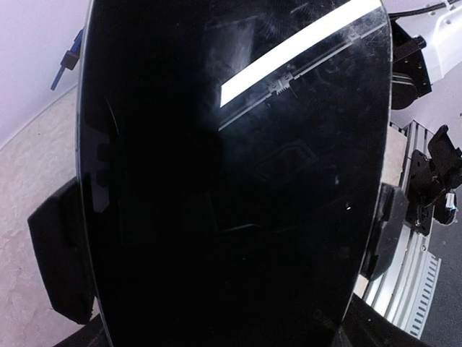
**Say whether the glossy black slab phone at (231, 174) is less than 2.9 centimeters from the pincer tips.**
Nope

